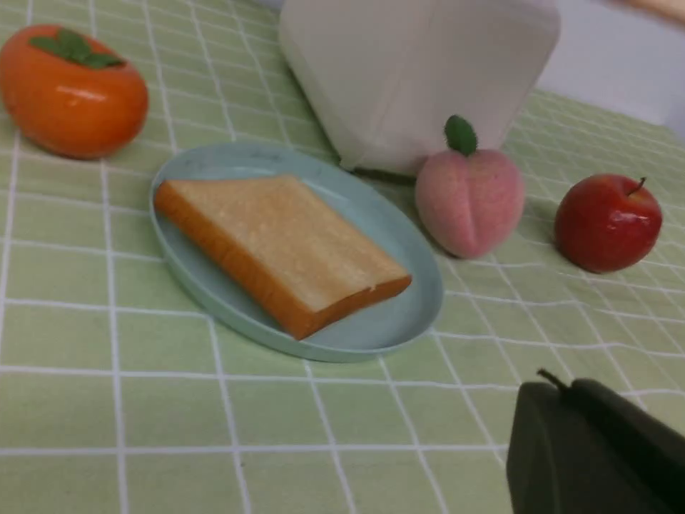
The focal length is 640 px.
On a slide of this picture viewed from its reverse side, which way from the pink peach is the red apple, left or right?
Left.
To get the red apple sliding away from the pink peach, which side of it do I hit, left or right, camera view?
Left.
